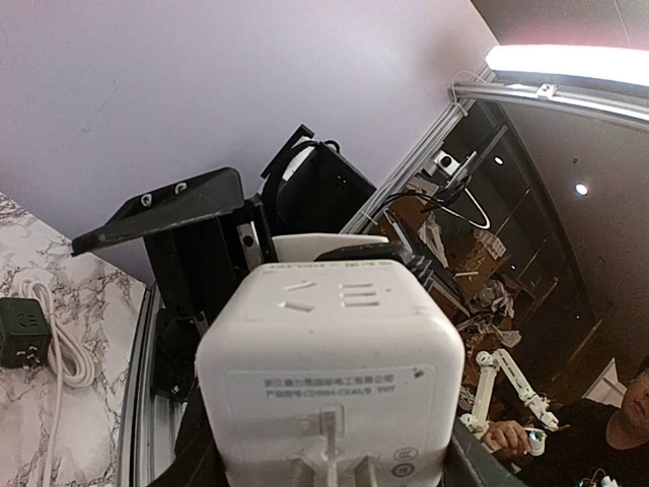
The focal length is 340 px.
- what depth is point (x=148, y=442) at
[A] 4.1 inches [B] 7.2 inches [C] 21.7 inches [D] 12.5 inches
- [D]
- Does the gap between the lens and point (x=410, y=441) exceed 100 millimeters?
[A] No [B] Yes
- [A]
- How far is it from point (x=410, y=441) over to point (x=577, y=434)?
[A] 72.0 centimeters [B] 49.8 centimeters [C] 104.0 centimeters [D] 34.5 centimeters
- [C]
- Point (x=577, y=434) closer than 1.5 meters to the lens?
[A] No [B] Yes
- [B]
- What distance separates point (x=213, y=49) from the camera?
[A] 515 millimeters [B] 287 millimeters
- [A]
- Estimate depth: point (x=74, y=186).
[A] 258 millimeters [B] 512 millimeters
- [B]
